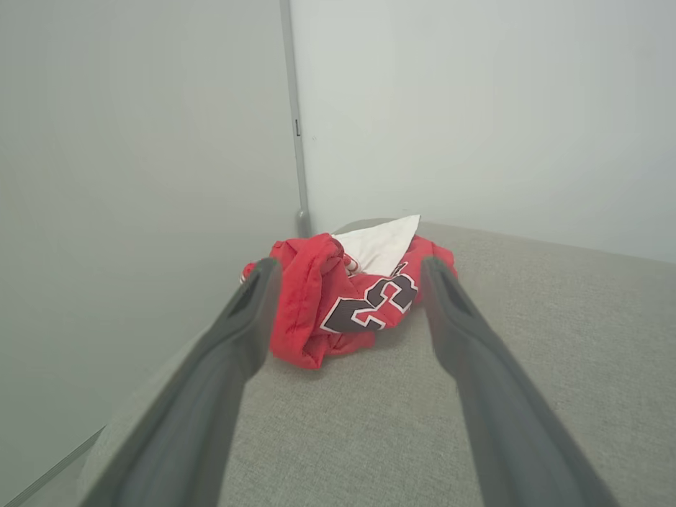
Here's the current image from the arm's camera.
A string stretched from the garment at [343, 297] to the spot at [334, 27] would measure 65.9 centimeters.
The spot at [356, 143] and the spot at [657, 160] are 56.7 centimeters apart.
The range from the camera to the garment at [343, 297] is 29.2 centimeters.
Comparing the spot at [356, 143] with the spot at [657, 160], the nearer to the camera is the spot at [657, 160].
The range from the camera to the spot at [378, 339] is 32.0 centimeters.
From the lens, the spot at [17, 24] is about 39.9 centimeters away.
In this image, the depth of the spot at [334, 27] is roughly 71.2 centimeters.
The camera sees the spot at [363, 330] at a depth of 28.5 centimeters.
